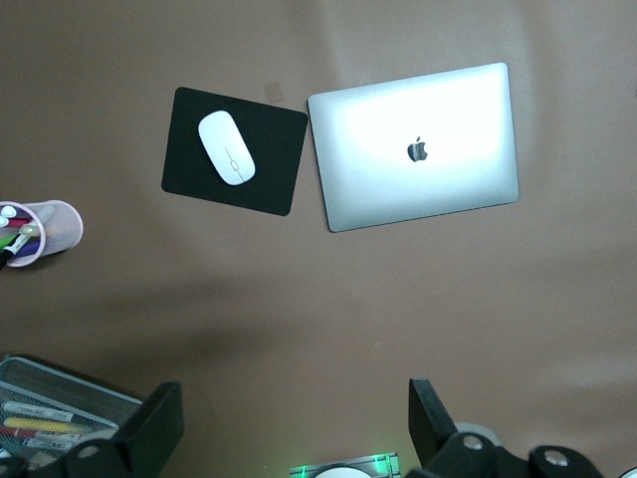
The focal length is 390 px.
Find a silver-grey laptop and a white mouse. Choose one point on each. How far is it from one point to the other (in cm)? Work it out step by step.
Silver-grey laptop: pixel (421, 146), depth ~ 59.2 cm
White mouse: pixel (220, 134), depth ~ 57.4 cm
Gap in the image plane ~ 30.5 cm
Depth gap = 59.2 - 57.4 = 1.8 cm
Straight-line distance = sqrt(gap in the image plane**2 + depth gap**2) = sqrt(30.5**2 + 1.8**2) = 30.6 cm
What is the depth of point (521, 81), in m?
0.581
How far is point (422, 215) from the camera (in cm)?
60.9
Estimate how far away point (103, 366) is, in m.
0.652
